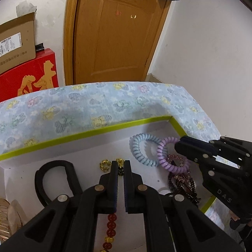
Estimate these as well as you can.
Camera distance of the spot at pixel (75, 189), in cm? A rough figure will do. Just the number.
10
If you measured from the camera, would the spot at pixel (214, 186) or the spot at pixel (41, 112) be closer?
spot at pixel (214, 186)
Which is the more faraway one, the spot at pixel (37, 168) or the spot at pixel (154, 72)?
spot at pixel (154, 72)
